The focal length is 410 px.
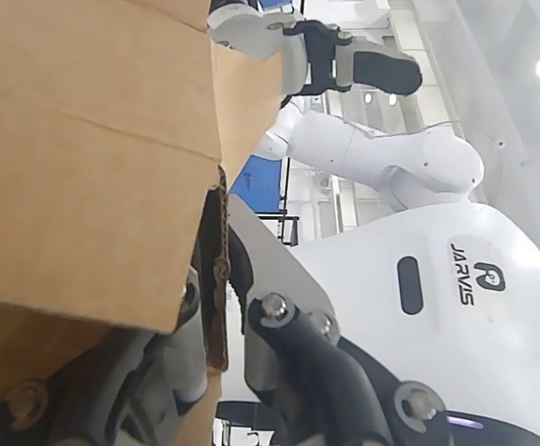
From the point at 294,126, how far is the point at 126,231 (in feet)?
1.77

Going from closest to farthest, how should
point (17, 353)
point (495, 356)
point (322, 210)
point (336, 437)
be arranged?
point (336, 437) < point (17, 353) < point (495, 356) < point (322, 210)

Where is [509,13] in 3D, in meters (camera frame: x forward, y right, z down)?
(4.795, 2.811, -2.455)

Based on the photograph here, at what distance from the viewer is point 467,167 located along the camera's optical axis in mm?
597

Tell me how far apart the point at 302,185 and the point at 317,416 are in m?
5.41

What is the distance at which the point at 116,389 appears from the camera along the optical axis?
0.07m

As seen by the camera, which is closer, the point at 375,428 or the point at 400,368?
the point at 375,428

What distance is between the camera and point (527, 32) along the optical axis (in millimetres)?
4612

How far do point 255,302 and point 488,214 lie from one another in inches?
20.22

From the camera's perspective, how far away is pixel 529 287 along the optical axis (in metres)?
0.46

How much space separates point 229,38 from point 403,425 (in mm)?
236

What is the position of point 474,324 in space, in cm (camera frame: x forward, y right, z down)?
(42.4, 20.2, 10.0)

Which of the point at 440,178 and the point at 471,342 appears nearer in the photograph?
the point at 471,342

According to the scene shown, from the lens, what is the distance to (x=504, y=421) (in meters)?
0.41

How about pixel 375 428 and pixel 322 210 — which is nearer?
pixel 375 428

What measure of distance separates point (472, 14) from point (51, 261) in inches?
251.01

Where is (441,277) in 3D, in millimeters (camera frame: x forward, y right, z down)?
(450, 181, 57)

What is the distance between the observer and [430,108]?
5.43 meters

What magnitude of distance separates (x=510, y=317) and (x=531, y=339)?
0.03 meters

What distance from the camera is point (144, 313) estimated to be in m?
0.06

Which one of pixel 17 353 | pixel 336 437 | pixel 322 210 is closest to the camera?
pixel 336 437

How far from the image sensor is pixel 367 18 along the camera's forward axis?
6.04 m

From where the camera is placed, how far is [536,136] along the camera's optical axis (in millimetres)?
4649
